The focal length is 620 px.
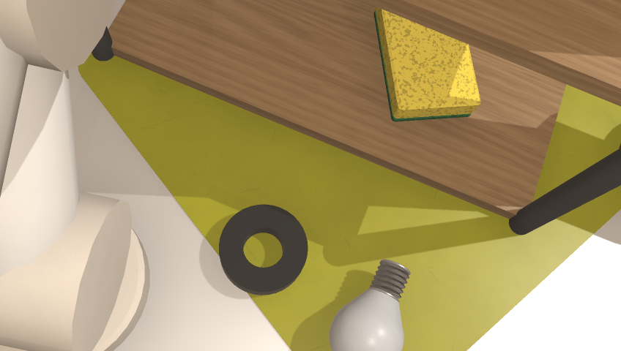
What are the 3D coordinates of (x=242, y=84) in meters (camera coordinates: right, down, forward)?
(-0.058, -0.078, 0.534)

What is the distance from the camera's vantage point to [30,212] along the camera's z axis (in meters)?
0.315

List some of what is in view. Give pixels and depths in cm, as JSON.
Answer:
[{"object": "bulb", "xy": [373, 314], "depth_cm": 44.7}, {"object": "sponge", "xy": [425, 71], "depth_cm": 52.5}]

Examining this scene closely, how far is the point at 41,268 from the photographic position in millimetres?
337

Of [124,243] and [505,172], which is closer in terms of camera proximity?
[124,243]

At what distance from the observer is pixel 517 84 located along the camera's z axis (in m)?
0.562

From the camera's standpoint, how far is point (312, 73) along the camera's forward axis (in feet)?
1.786

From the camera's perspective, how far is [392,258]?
515 mm

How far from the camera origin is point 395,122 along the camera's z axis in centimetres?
53.8

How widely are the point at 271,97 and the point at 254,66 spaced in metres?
0.032

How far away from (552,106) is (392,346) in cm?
27.0

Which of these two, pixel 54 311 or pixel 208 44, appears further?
pixel 208 44

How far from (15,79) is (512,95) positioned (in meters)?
0.439

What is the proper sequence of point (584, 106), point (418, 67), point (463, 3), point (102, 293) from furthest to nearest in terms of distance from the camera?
point (584, 106) > point (418, 67) > point (102, 293) > point (463, 3)

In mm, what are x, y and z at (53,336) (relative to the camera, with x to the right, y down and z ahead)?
(-143, 90, 346)

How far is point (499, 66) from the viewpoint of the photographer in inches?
22.29

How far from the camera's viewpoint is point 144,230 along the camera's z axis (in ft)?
1.648

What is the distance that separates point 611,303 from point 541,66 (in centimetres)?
28.4
